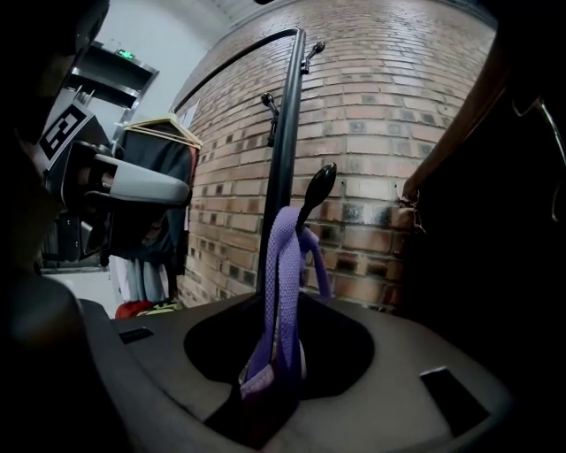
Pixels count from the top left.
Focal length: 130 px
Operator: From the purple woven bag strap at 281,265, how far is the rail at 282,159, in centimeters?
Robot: My estimate is 9.8 cm.
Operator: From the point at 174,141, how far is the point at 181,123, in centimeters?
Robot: My estimate is 71.1 cm.
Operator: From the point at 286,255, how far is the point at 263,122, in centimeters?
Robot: My estimate is 55.0 cm.
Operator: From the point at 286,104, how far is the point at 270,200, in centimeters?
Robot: My estimate is 12.4 cm.
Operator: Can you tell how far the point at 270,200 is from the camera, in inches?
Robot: Roughly 4.9 in.
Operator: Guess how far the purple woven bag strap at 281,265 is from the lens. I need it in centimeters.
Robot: Around 9.7 cm.
